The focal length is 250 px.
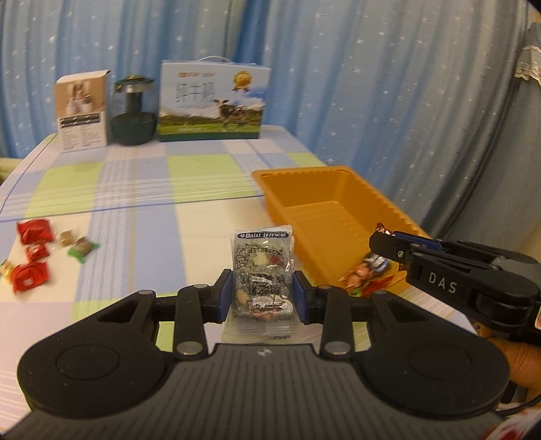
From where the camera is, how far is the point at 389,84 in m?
0.808

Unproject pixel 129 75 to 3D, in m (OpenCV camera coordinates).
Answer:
(-0.475, -0.487, 0.699)

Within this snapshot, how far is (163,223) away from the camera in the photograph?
36.2 centimetres

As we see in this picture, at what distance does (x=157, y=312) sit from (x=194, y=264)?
23.4cm

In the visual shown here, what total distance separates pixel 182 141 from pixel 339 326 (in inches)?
24.30

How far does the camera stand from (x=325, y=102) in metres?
0.828

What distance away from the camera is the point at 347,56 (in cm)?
71.9

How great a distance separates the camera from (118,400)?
3.6 cm

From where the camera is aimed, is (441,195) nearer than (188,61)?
No

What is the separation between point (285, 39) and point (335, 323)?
854 millimetres

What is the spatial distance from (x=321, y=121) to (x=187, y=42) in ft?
1.856

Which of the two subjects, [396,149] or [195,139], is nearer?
[195,139]

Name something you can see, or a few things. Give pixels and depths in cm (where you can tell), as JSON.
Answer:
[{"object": "blue curtain", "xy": [372, 85], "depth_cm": 77.8}, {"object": "table", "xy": [142, 190], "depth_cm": 41.6}, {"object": "dark green round jar", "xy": [133, 112], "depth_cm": 52.8}, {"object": "clear snack packet", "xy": [262, 271]}, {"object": "small upright white box", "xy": [83, 110], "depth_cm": 44.7}]

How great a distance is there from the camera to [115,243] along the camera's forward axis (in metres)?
0.311

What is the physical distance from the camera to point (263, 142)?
67.2 cm

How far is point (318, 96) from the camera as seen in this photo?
31.80 inches

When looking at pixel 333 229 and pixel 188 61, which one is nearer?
pixel 333 229

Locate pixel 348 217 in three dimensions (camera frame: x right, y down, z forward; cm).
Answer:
(15.8, 0.6, 46.1)
